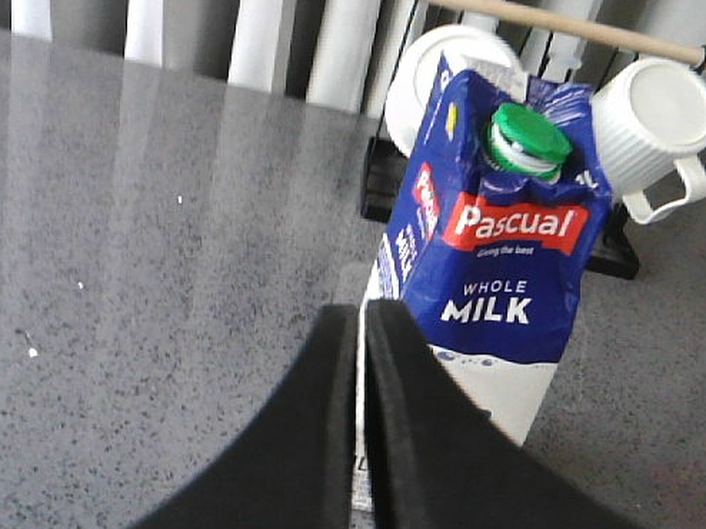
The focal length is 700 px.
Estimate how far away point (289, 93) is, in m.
0.754
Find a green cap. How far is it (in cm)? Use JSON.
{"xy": [526, 139], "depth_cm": 24.2}
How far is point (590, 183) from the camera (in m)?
0.247
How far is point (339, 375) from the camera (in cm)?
8.8
